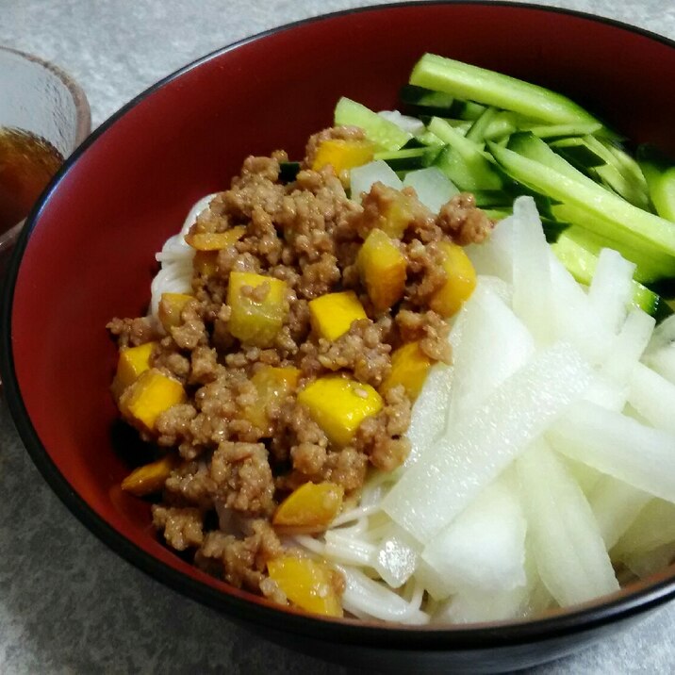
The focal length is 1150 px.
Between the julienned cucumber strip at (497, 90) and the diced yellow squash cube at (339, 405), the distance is 106 mm.
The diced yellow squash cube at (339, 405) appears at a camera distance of 242 mm.
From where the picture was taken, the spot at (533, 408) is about 236 mm away.
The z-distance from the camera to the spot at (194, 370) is 258 mm.
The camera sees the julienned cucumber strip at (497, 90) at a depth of 300 mm.
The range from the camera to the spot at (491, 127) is 302 mm.
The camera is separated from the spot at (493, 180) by 282 mm.
